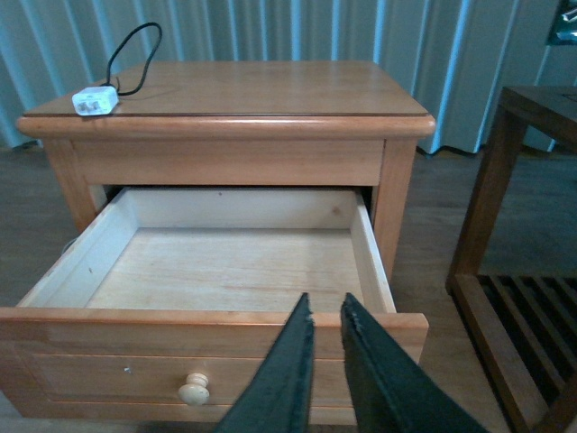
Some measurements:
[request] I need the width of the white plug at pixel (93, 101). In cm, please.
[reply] 4.8 cm.
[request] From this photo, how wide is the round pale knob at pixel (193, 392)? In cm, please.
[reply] 2.3 cm.
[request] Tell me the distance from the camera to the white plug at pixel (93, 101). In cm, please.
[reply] 39.0 cm.
